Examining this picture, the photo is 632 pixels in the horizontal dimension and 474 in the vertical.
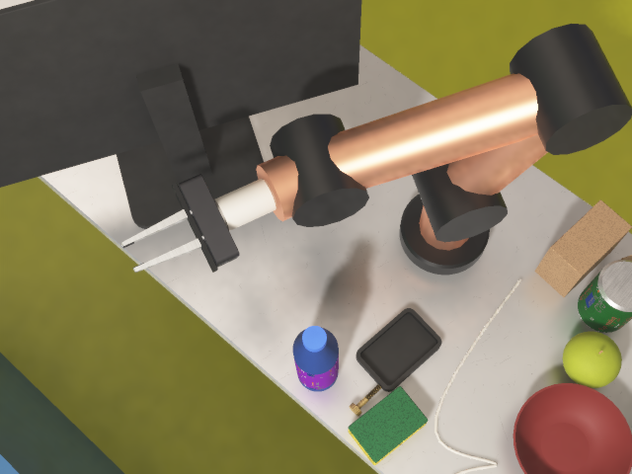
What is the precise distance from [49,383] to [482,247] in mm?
1160

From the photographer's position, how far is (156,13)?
0.94 metres

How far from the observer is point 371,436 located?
109.7 centimetres

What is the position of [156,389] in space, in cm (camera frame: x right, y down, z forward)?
(-36.9, 35.3, 188.8)

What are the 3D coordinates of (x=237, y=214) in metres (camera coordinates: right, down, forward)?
(-0.096, -0.027, 0.998)

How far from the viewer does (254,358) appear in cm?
117.7

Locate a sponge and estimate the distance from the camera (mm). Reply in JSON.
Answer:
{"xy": [387, 426], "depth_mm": 1102}

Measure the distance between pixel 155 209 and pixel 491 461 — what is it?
2.019 ft

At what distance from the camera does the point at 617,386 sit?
1149 mm

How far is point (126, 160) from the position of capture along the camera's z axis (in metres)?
1.29

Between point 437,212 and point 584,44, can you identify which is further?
point 437,212

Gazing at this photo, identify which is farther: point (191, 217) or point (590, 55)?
point (191, 217)

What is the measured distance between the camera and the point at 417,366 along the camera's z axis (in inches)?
45.39

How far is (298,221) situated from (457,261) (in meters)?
0.28

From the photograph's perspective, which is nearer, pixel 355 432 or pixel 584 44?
pixel 584 44

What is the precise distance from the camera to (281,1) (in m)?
0.99

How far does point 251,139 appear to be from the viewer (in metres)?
1.30

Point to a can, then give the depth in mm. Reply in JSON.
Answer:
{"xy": [608, 298], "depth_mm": 1084}

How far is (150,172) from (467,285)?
1.706ft
